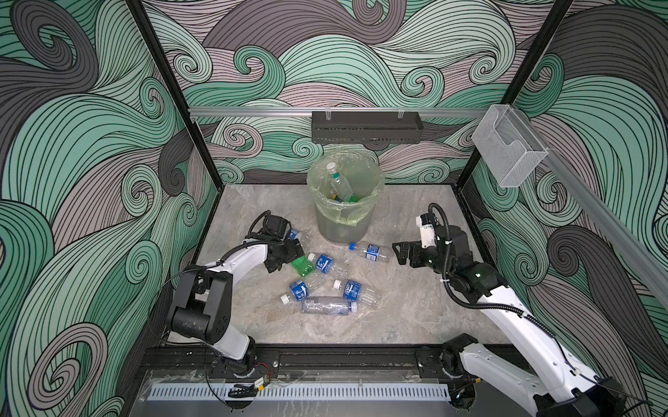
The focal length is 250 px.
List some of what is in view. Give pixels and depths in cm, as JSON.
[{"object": "white slotted cable duct", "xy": [297, 391], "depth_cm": 71.1}, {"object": "grey mesh waste bin", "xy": [334, 230], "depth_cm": 96.5}, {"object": "black base rail", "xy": [284, 362], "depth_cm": 76.1}]
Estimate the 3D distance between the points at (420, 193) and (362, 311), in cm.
63.7
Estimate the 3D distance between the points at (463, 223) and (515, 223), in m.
0.196
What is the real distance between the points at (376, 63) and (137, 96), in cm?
74.8
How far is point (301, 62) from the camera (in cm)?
85.4
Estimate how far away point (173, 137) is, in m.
0.920
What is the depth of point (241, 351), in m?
0.625
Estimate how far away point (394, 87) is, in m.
0.910
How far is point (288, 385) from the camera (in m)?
0.717
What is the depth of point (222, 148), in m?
1.118
